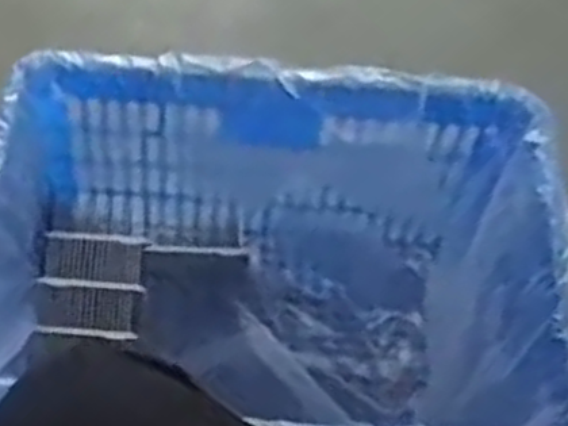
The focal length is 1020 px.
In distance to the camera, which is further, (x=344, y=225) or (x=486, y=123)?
(x=344, y=225)

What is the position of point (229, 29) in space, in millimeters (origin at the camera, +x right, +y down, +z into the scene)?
(-77, -262, 1442)

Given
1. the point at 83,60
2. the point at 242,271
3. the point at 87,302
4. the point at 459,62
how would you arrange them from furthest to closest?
the point at 459,62 → the point at 242,271 → the point at 87,302 → the point at 83,60

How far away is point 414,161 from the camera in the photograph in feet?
3.27

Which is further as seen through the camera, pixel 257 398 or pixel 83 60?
pixel 257 398

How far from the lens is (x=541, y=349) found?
820 millimetres

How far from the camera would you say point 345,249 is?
1.10 meters

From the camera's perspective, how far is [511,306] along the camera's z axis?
86.1cm

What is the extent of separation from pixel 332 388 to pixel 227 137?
27.2 centimetres

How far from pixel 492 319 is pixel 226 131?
0.984 feet

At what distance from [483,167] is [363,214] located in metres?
0.14

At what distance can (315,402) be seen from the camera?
1013 millimetres

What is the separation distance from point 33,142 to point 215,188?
0.20 meters

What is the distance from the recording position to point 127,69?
91.4cm

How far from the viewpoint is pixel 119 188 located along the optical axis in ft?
3.52

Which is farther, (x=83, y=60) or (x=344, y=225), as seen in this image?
(x=344, y=225)

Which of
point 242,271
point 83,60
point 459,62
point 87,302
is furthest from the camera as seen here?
point 459,62

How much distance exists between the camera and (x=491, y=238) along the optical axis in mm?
937

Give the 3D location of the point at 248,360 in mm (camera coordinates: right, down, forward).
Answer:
(-36, 146, 1021)

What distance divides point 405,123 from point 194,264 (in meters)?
0.32

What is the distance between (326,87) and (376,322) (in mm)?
295

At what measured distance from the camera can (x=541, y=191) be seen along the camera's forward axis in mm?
871

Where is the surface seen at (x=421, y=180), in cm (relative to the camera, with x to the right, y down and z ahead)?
(13.4, -3.2, 101.8)
